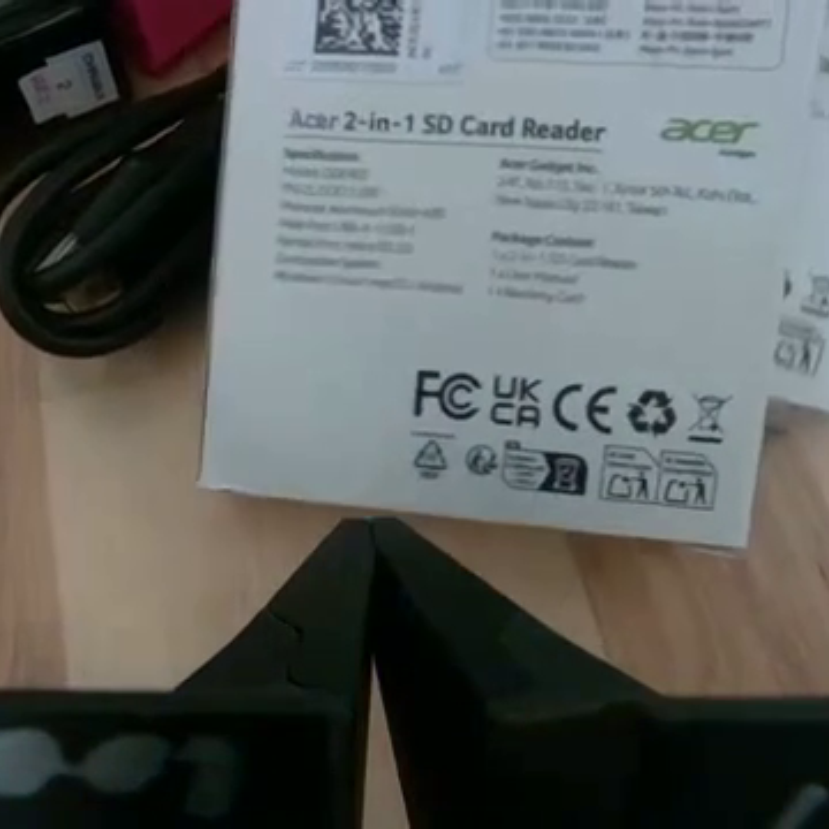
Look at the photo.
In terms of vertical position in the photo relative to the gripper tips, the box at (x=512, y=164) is further up.
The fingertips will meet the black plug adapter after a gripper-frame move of 0.067 m to the left, 0.072 m up and 0.057 m forward.
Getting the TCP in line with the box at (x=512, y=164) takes 0.018 m to the right and 0.054 m up.
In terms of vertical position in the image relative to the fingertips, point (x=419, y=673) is further down.
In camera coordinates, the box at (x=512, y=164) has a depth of 0.104 m.
